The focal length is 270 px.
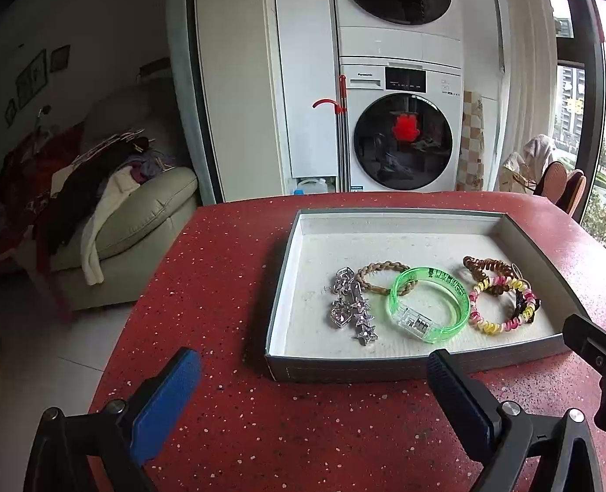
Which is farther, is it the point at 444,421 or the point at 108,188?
the point at 108,188

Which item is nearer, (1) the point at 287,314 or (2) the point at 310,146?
(1) the point at 287,314

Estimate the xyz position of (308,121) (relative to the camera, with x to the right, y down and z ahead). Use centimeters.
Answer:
(2.2, -59.5, 119.2)

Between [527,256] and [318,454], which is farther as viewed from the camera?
[527,256]

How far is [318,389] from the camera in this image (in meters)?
0.173

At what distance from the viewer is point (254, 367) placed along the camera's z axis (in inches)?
7.61

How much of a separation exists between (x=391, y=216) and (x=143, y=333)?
12.43 inches

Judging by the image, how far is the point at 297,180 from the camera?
1384mm

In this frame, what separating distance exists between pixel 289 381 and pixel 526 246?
31.2 cm

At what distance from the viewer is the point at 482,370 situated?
157mm

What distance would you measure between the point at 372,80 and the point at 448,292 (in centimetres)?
113.0

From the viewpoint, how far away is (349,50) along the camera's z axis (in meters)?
0.954

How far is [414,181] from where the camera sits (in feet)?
4.139

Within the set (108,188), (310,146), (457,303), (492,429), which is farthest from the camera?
(310,146)

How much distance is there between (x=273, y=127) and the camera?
924mm

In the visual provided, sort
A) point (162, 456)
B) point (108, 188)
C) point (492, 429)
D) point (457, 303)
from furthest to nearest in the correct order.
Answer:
point (108, 188), point (457, 303), point (162, 456), point (492, 429)

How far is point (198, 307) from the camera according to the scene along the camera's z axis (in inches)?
10.16

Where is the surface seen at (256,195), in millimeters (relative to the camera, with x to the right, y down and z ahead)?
(-189, -210, 1083)

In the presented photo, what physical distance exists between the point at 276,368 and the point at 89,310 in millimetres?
1413

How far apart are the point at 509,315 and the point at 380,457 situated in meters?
0.179

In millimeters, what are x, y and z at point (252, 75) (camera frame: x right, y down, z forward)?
(-181, -614, 814)

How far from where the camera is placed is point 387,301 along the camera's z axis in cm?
23.2

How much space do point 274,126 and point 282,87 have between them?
351 millimetres
